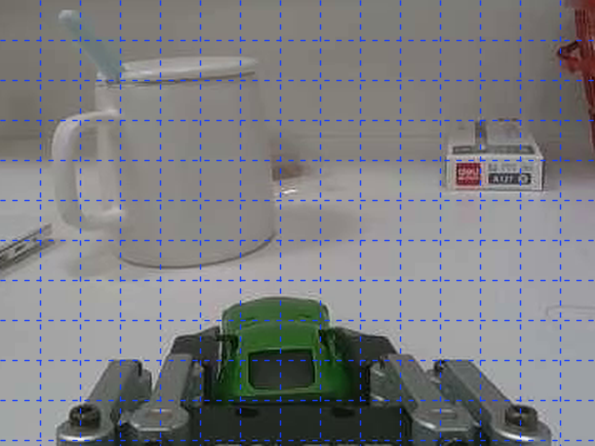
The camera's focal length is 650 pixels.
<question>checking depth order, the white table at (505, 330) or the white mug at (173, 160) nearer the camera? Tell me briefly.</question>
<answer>The white table is in front.</answer>
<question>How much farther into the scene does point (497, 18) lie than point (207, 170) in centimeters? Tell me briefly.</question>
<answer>Just about 24.7 centimeters.</answer>
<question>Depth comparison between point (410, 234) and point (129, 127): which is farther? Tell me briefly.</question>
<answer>That's point (410, 234).</answer>
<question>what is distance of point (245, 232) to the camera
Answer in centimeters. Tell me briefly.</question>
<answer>Depth: 32.6 centimeters.</answer>
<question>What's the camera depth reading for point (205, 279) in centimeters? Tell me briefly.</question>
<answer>About 30.0 centimeters from the camera.</answer>
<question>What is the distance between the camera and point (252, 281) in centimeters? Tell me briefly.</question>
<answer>Its depth is about 29.6 centimeters.</answer>
